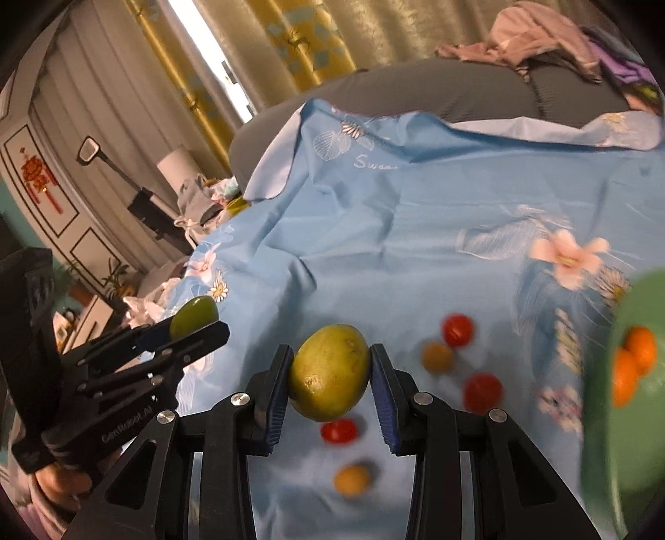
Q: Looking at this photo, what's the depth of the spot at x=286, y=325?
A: 10.7 inches
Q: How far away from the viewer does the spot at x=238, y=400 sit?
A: 2.9 inches
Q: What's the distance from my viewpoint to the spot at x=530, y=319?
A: 6.7 inches
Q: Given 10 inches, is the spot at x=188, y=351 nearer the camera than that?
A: yes
